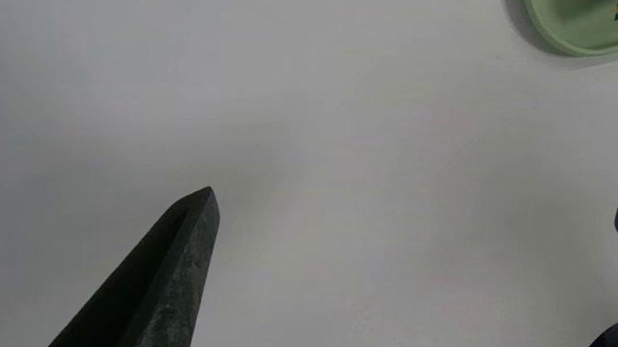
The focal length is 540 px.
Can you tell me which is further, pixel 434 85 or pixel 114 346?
pixel 434 85

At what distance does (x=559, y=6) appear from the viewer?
27.2 centimetres

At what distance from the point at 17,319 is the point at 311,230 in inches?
5.95

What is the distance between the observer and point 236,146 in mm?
277

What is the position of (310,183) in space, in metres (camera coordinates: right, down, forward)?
(0.002, 0.005, 0.275)

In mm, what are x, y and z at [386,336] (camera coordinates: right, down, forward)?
(41, 85, 270)

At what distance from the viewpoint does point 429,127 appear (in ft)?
0.898

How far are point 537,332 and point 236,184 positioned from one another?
0.176 metres

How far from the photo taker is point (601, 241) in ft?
0.879

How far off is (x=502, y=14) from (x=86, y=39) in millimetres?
208

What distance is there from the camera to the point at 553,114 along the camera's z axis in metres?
0.272

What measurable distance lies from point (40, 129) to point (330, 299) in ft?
0.538

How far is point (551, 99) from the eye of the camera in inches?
10.71

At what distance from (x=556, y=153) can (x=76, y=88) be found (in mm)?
244

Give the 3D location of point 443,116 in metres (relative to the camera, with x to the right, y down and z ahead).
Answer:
(0.070, -0.029, 0.274)

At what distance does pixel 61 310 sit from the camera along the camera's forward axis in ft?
0.908

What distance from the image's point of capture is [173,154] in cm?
27.8

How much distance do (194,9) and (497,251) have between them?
19.5cm

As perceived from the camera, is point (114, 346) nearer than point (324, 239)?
Yes

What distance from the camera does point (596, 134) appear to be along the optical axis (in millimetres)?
271
